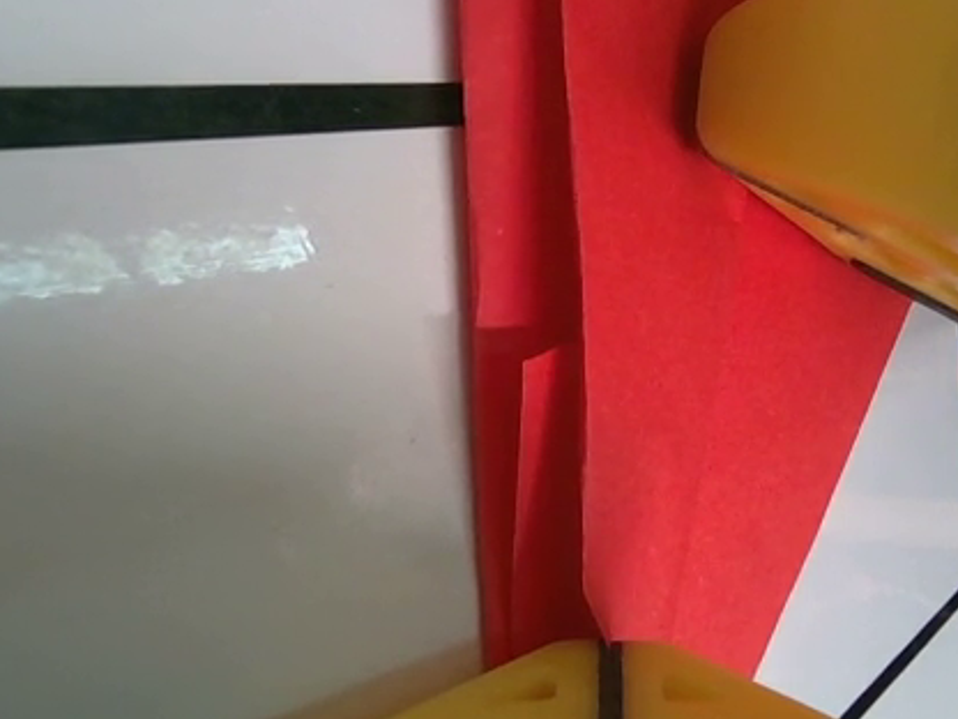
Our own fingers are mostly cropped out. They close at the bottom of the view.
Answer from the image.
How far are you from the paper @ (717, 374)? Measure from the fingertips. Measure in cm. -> 4.0 centimeters
